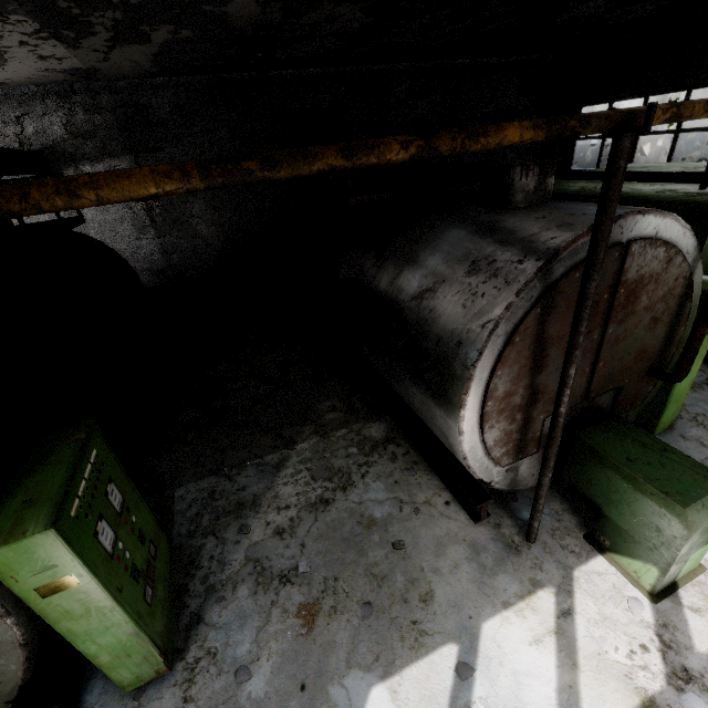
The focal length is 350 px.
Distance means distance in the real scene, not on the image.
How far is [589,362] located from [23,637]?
5903mm

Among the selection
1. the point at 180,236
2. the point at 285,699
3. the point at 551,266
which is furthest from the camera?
the point at 180,236

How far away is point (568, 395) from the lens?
330 cm

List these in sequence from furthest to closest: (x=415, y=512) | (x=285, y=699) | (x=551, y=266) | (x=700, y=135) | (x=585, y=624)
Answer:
(x=700, y=135), (x=415, y=512), (x=585, y=624), (x=285, y=699), (x=551, y=266)

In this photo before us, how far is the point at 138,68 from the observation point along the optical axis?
9070mm

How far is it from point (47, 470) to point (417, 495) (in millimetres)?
4354

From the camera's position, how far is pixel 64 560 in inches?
106

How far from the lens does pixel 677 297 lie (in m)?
4.14

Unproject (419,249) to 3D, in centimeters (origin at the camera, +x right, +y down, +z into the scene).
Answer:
(87, -139, 469)

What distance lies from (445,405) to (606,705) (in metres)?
2.96

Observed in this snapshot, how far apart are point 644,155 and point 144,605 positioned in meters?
26.0

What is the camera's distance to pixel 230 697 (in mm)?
3502

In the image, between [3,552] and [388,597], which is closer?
[3,552]

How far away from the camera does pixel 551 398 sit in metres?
4.08

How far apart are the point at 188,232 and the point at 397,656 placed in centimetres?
1283

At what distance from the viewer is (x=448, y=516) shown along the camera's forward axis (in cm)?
492

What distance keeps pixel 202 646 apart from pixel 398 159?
5083 mm

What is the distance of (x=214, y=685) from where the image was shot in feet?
11.8

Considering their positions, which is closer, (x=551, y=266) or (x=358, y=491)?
(x=551, y=266)

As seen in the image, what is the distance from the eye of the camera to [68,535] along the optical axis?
2.69 metres

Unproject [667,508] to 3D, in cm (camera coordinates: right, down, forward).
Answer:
(303, 149, 342)

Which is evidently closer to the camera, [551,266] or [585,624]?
[551,266]

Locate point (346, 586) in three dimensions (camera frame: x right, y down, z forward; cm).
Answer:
(-9, 281, 427)
